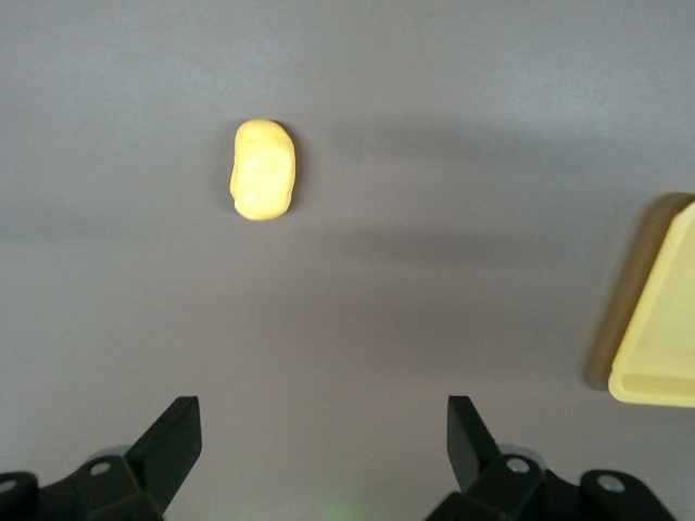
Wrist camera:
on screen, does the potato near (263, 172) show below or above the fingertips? In the image, the potato near (263, 172) is above the fingertips.
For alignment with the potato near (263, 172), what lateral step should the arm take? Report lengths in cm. Measured sideways from the fingers, the position of the potato near (263, 172) is 6.6 cm left.
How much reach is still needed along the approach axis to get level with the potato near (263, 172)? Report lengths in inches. Projected onto the approach axis, the distance from the fingertips to the potato near (263, 172) comes to 8.3 in.
